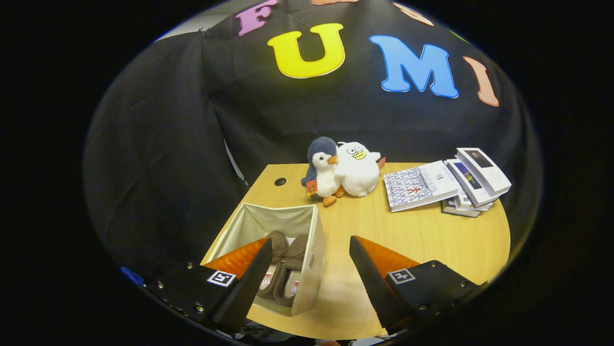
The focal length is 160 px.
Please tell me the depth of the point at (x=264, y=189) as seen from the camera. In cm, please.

74.8

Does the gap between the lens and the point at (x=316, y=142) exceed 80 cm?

no

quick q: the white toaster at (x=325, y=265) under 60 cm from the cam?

no white toaster in view

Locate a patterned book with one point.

(x=418, y=185)

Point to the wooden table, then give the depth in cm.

(x=422, y=240), 33.2 cm

